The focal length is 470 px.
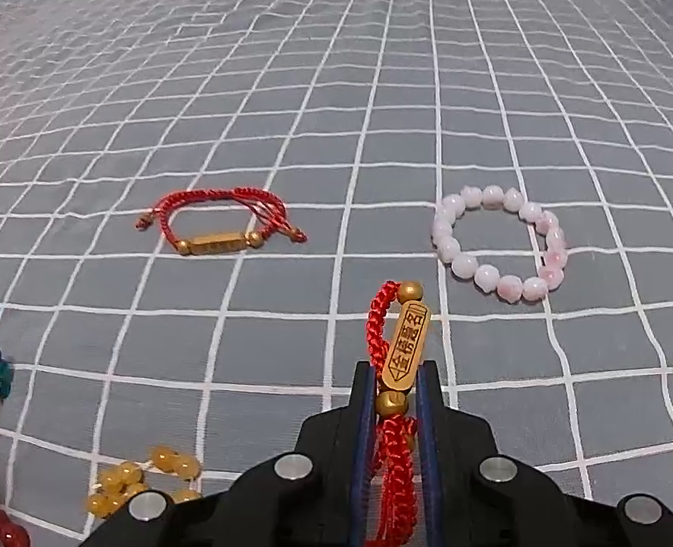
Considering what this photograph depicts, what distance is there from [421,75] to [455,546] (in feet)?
1.222

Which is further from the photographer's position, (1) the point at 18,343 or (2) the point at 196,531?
(1) the point at 18,343

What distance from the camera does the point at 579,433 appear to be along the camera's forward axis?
0.162m

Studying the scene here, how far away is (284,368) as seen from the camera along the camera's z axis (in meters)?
0.194

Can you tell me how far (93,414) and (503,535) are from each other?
0.597 ft

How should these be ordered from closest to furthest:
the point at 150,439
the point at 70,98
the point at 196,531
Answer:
the point at 196,531 < the point at 150,439 < the point at 70,98

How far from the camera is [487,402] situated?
6.94 inches

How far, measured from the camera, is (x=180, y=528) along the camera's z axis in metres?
0.072

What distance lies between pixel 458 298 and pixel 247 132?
0.196 meters

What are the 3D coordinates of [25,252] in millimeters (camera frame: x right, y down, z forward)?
(-204, -12, 256)

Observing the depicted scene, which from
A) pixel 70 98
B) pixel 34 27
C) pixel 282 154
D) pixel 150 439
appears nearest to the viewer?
pixel 150 439

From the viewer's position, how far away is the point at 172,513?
7.0 cm

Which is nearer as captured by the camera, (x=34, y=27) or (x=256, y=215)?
(x=256, y=215)

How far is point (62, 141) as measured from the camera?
34.4 cm

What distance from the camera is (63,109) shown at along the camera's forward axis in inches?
15.23

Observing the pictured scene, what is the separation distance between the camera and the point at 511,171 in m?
0.270

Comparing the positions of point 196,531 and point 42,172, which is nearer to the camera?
point 196,531

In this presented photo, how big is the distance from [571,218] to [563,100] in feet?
0.509

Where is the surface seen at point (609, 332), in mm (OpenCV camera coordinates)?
(125, 28, 189)

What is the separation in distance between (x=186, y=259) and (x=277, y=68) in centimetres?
23.0

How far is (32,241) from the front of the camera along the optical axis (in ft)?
0.865

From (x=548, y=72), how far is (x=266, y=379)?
0.363 metres

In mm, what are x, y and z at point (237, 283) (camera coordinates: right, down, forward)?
(-48, 5, 225)
